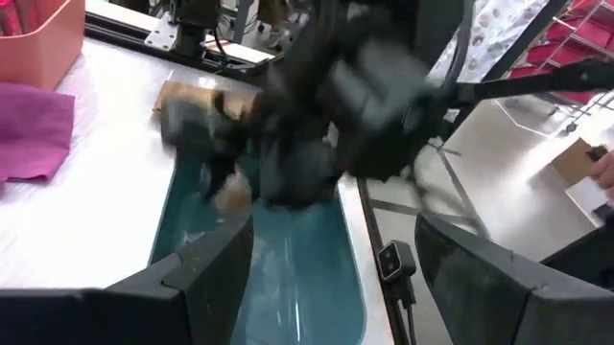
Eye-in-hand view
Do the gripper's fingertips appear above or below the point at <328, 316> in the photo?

above

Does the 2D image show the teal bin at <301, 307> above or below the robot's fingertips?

below

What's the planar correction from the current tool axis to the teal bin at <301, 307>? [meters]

left by 0.020 meters, then down by 0.221 meters

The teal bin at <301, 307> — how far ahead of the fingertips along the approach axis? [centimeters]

20.1 centimeters

